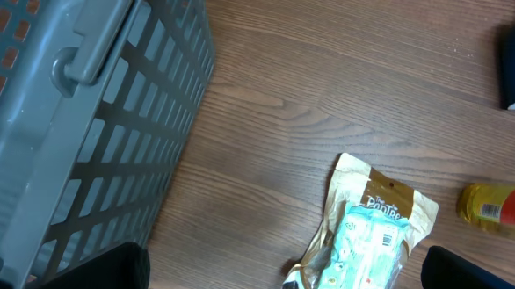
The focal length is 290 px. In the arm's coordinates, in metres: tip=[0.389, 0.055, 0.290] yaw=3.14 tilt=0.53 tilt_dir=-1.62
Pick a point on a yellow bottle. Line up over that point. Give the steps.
Yellow bottle: pixel (490, 206)
Going straight down, the gripper lands at: (273, 199)
Error right in the image ≈ 0.262 m
Error up in the image ≈ -0.004 m
Image right, in the arm's axes = (cos(yaw), sin(yaw)) = (cos(3.14), sin(3.14)) = (-1.000, 0.002)
Image up, in the arm's axes = (-sin(yaw), cos(yaw)) = (-0.002, -1.000)
Move = error right × image right + error up × image up = 0.262 × (-1.000, 0.002) + (-0.004) × (-0.002, -1.000) = (-0.262, 0.005) m
New position = tip + move = (0.389, 0.055) + (-0.262, 0.005) = (0.127, 0.060) m
Distance to move = √((-0.262)² + 0.005²) = 0.262 m
Lined up to begin with (within 0.02 m)? 0.262 ≥ 0.02, so no
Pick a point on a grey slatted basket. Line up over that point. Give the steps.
Grey slatted basket: pixel (105, 114)
Going straight down, the gripper lands at: (273, 199)
Error right in the image ≈ -0.101 m
Error up in the image ≈ 0.064 m
Image right, in the arm's axes = (cos(yaw), sin(yaw)) = (cos(3.14), sin(3.14)) = (-1.000, 0.002)
Image up, in the arm's axes = (-sin(yaw), cos(yaw)) = (-0.002, -1.000)
Move = error right × image right + error up × image up = -0.101 × (-1.000, 0.002) + 0.064 × (-0.002, -1.000) = (0.101, -0.064) m
New position = tip + move = (0.389, 0.055) + (0.101, -0.064) = (0.490, -0.009) m
Distance to move = √(0.101² + (-0.064)²) = 0.120 m
Lined up to begin with (within 0.02 m)? 0.120 ≥ 0.02, so no
